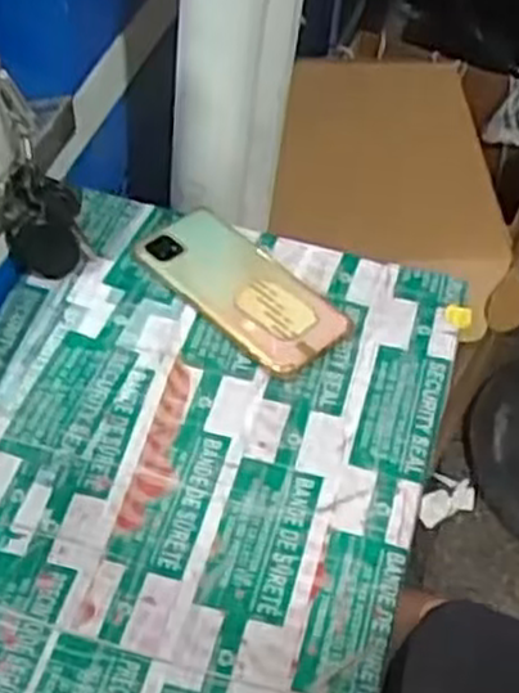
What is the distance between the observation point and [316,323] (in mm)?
698

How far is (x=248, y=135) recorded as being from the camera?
874 millimetres

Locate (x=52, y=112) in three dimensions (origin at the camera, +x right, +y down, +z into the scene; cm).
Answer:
(-14.9, -16.7, 71.5)

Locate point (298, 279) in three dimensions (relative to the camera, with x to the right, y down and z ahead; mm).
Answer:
(30, -50, 738)

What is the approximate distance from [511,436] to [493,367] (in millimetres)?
141

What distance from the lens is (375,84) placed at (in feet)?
4.105

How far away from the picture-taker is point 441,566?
1.387m

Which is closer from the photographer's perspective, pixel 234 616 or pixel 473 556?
pixel 234 616

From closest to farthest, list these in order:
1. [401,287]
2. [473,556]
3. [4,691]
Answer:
[4,691]
[401,287]
[473,556]

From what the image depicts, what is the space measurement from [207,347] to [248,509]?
0.136 meters

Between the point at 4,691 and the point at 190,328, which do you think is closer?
the point at 4,691

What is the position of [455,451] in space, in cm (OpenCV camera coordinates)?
(31.8, 17.1, 156.8)

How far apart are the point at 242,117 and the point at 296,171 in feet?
1.642

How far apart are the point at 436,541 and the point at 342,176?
53.8 cm

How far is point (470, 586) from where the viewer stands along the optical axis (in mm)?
1375

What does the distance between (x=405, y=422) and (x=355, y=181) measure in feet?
2.510

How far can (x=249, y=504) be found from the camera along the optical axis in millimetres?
606

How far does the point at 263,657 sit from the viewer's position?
540mm

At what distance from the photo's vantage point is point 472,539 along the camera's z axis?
4.618ft

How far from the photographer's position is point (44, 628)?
54.4cm

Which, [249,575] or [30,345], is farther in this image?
[30,345]

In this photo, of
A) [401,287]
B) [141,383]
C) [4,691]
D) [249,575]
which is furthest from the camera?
[401,287]

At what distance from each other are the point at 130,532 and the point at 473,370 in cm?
109.3
